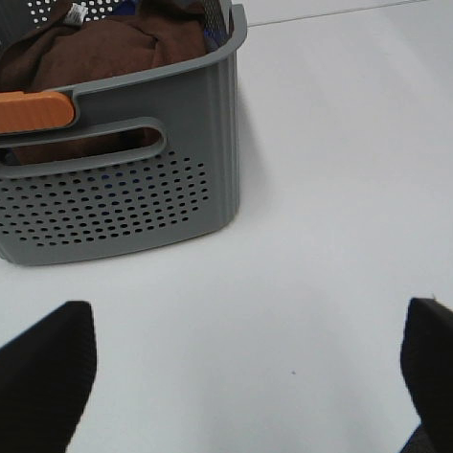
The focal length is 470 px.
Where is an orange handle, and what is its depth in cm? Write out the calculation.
Position in the image: (5, 112)
Opposite edges: (8, 92), (11, 133)
Size in pixels = √((11 − 8)² + (133 − 92)²) = 41 px
Real size ≈ 2.5 cm
Distance from the camera = focal length × real size ÷ size in pixels = 470 × 2.5 ÷ 41 = 28.7 cm
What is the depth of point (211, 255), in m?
0.44
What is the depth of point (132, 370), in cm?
37.0
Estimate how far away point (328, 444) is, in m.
0.33
